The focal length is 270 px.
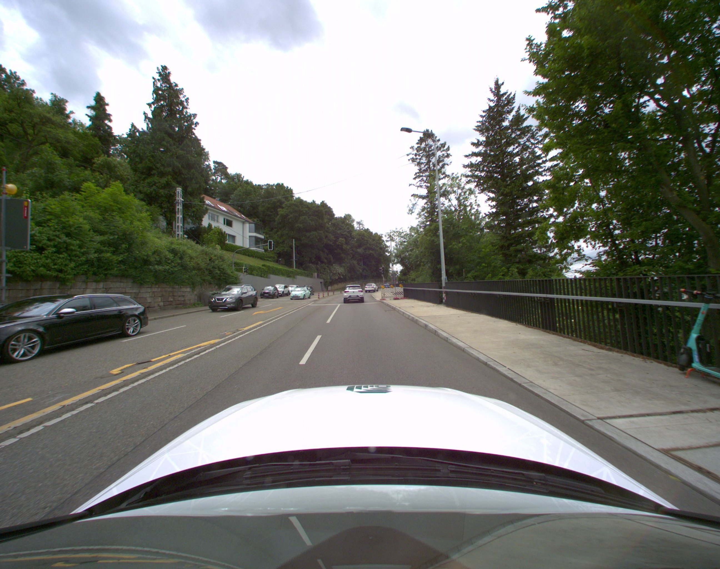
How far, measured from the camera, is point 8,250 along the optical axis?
8.73 meters

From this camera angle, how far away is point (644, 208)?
5448 millimetres

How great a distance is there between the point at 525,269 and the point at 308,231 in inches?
1996

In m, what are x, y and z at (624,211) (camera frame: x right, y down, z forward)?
(5.54, -1.50, 5.74)

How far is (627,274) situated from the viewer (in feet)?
19.4

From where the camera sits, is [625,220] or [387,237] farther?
[387,237]

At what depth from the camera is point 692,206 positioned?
169 inches

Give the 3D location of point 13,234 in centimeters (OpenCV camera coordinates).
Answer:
(-1136, -154, 870)

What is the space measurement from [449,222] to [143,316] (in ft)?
64.3

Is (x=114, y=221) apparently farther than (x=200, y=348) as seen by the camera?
Yes

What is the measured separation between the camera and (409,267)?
42573 mm

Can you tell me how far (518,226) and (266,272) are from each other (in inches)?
1335

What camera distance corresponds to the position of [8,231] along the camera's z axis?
868cm

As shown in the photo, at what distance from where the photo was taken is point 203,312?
1689 cm

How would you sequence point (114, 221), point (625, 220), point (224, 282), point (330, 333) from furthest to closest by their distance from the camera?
point (224, 282)
point (114, 221)
point (330, 333)
point (625, 220)

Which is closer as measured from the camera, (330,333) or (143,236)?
(330,333)

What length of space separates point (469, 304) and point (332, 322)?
602 centimetres

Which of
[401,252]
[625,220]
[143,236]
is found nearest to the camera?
[625,220]

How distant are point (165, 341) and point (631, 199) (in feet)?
40.1

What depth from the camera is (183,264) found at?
18.6 m

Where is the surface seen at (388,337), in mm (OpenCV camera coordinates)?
(690, 1552, 7828)

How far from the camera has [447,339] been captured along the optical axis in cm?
704

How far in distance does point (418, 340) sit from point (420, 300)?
42.2 feet
